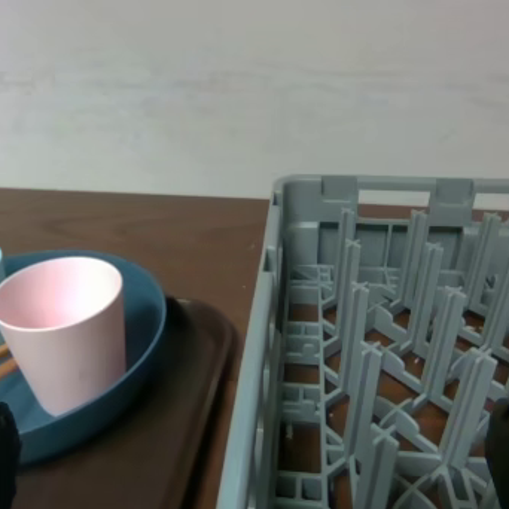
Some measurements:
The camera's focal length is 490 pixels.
Going 0.3 meters along the direction the fingers point: short of the pinkish-white cup still? (Y/N)
N
What lateral offset do the fingertips have to make up to be aligned with the pinkish-white cup in metres? Tell me briefly.
Probably 0.122 meters left.
